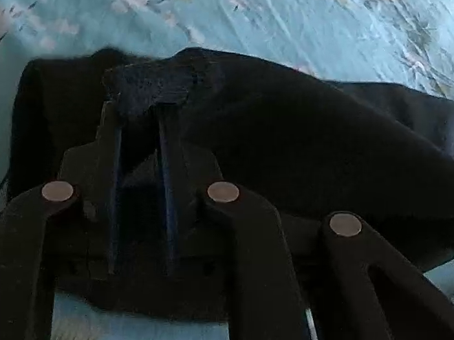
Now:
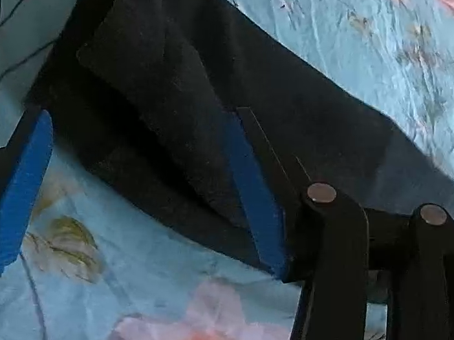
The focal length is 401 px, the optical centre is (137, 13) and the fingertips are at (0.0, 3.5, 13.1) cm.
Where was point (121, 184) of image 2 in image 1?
[144, 306]
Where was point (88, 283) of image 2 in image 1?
out of view
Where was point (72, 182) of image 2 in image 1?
[94, 329]
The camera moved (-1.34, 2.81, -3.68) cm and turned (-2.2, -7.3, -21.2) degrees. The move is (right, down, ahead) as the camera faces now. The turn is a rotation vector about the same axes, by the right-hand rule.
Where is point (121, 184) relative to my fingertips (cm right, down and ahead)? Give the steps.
Match in image 1: (144, 306)
Lens distortion: too large to triangulate
Depth by eye ≈ 16.1 cm
Right of the camera ≈ -0.7 cm
Down from the camera ≈ 7.4 cm
Offset = (right, down, depth) − fingertips = (-0.7, 7.4, 16.1) − (0.0, 3.5, 13.1) = (-0.7, 3.9, 3.0) cm
Is that point where the fingertips would close? no
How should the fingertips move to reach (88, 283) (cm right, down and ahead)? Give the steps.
Match in image 1: out of view, so can't triangulate
Depth by eye ≈ 13.9 cm
Right of the camera ≈ -2.1 cm
Down from the camera ≈ 11.3 cm
Offset = (right, down, depth) − fingertips = (-2.1, 11.3, 13.9) − (0.0, 3.5, 13.1) = (-2.1, 7.8, 0.8) cm
Is that point where the fingertips would close? no
